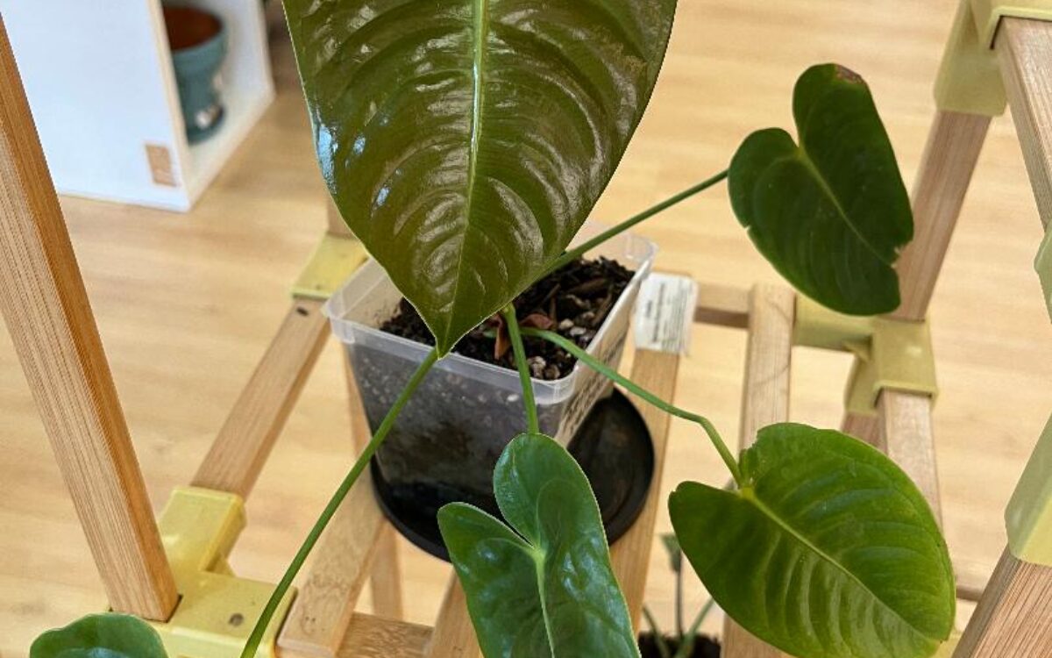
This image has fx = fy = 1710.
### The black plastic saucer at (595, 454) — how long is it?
4.5 inches.

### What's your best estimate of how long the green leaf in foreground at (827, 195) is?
3.7 inches.

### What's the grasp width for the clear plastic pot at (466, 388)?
4.2 inches.

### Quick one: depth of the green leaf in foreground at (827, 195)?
26.3 inches.

